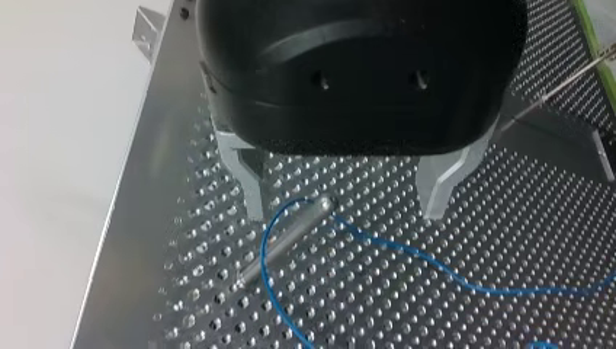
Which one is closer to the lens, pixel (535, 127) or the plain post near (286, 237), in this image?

the plain post near (286, 237)

